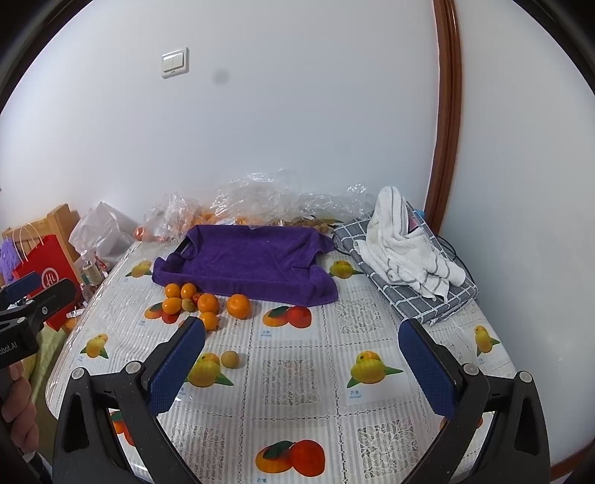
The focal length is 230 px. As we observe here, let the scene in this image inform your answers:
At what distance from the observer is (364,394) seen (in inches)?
10.33

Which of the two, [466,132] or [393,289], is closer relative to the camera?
[393,289]

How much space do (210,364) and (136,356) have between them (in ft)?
0.462

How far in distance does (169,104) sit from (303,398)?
2.513 feet

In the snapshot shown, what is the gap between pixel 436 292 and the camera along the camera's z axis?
14.88 inches

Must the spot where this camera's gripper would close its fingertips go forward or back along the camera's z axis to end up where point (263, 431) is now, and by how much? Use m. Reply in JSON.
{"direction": "forward", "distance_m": 0.092}

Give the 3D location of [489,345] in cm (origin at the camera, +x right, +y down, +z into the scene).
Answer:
(35.3, 17.2, 29.8)

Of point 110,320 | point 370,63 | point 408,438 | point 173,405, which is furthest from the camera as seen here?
point 370,63

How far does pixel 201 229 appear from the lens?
572 millimetres

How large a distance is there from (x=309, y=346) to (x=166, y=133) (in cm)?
67.9

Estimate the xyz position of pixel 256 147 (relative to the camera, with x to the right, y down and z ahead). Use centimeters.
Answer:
(-12.7, -29.4, 57.9)

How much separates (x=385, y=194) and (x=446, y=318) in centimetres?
30.1

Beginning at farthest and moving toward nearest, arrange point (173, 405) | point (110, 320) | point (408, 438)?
point (110, 320)
point (173, 405)
point (408, 438)

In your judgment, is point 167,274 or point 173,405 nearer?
point 173,405

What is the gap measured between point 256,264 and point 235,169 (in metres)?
0.302

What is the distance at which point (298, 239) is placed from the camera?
55.4 cm

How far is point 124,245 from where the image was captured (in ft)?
2.040

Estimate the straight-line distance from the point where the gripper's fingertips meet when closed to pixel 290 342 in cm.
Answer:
23.7

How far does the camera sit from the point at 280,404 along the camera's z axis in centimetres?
25.4

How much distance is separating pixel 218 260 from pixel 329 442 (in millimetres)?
427

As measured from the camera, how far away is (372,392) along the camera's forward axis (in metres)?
0.263

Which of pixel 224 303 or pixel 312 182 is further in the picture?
pixel 312 182

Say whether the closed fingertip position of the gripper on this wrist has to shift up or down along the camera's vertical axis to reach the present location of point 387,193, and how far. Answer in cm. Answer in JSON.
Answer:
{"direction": "up", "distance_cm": 17.7}

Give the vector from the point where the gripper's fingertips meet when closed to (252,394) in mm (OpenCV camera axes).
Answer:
(-69, 154, 135)

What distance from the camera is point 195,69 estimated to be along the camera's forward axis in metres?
0.428

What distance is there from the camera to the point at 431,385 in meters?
0.070

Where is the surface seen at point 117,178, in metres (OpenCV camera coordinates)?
(-0.649, -0.264, 0.581)
